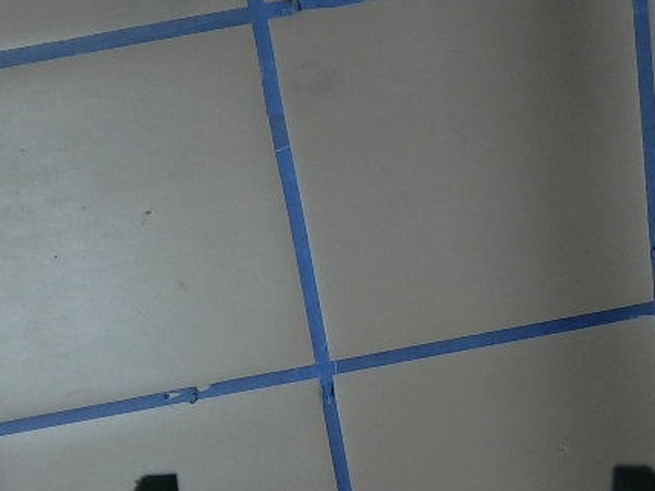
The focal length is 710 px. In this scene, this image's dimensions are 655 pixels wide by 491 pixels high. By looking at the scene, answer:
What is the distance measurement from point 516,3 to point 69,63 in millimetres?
281

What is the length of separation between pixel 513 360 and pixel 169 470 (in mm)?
257

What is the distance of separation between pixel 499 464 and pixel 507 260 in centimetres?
15.5

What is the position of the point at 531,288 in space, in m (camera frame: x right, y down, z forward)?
(0.141, 0.030, 0.490)

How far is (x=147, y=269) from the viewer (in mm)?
477

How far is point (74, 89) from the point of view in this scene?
0.446 metres

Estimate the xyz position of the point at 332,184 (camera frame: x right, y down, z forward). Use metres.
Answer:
(0.004, -0.040, 0.467)

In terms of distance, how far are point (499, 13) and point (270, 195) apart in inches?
7.33

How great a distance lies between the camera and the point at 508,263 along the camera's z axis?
0.485 m

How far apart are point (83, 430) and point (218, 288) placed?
0.465 ft

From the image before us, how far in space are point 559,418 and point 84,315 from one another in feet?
1.121

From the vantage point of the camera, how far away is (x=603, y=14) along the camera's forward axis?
446 mm

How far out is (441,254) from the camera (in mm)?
482

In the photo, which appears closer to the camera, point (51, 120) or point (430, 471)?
point (51, 120)

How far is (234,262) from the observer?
47.8 cm

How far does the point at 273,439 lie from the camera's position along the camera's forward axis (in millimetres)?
511

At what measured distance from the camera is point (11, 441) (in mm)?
504

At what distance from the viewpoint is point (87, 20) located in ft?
1.431

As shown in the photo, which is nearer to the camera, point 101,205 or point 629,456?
point 101,205

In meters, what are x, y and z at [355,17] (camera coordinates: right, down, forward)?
(0.018, -0.142, 0.442)

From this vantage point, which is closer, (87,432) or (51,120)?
(51,120)
